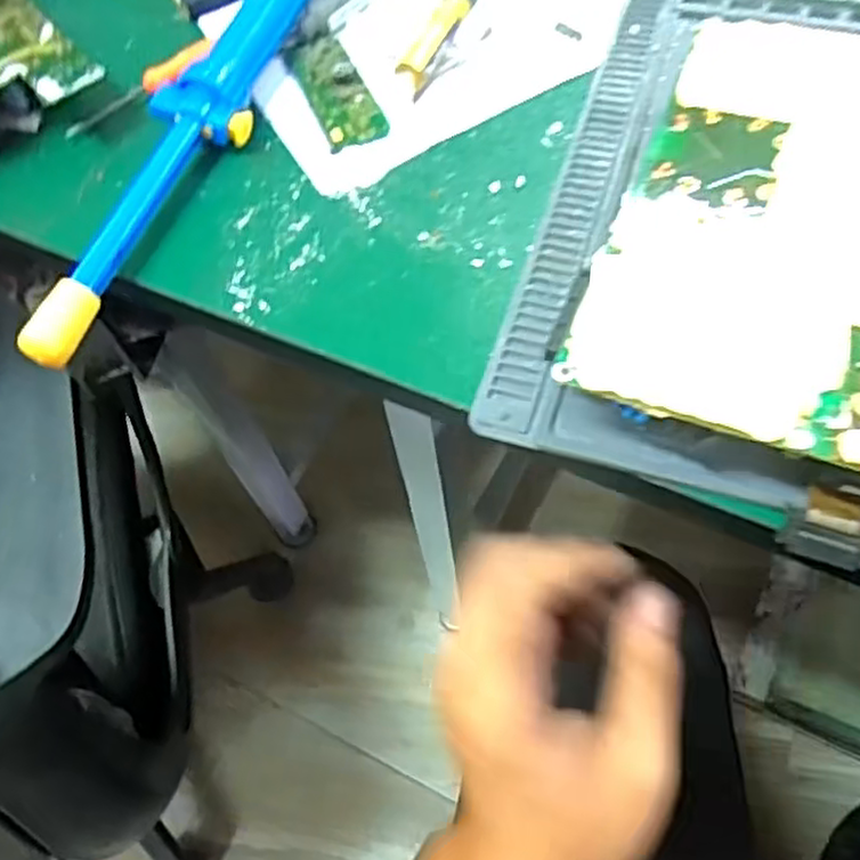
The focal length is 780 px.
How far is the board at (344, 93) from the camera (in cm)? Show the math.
Edges: (311, 41), (364, 144)
True span ≈ 5.9 cm
Span in pixels = √((364 − 311)² + (144 − 41)²) = 116 px
Depth = focal length × true span ÷ span in pixels = 780 × 5.9 ÷ 116 = 39.7 cm
